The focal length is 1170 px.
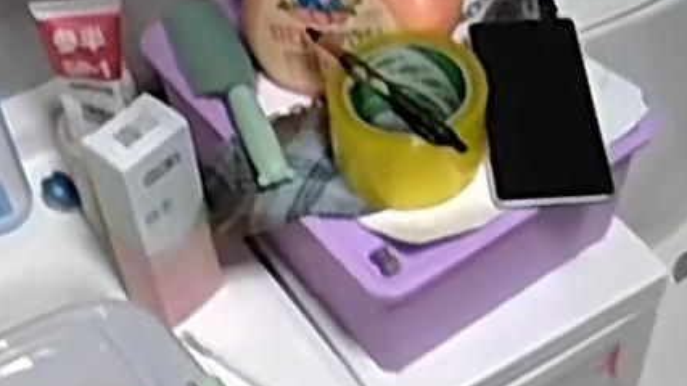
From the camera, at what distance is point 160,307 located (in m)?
0.815

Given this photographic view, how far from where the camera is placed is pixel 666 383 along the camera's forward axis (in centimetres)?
142.4

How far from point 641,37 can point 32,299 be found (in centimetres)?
64.8

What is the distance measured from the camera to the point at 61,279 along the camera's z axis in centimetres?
89.5

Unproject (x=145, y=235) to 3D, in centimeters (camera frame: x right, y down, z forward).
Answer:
(-12.8, 2.8, 75.0)

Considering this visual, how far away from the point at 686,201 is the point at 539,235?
61.9 centimetres

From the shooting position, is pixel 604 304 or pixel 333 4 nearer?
pixel 333 4

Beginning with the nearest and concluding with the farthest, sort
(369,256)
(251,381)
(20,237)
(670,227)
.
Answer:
1. (369,256)
2. (251,381)
3. (20,237)
4. (670,227)

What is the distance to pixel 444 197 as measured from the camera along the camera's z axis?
745 millimetres

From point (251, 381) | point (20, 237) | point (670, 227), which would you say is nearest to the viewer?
point (251, 381)

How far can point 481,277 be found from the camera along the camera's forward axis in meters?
0.791

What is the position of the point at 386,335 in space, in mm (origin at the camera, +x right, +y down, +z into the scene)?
(28, 93, 759)

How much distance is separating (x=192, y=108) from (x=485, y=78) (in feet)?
0.709

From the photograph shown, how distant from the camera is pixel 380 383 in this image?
2.645ft

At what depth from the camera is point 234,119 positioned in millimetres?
802

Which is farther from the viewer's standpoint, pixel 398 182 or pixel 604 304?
pixel 604 304

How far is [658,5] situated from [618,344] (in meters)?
0.410

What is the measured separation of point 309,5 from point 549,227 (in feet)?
0.724

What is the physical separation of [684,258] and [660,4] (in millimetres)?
341

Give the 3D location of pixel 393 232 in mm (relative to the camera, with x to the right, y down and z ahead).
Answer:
(31, 25, 731)

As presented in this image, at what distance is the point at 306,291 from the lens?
85.3 centimetres

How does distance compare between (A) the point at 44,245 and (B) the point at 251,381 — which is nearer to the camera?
(B) the point at 251,381

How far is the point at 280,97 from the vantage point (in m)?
0.822
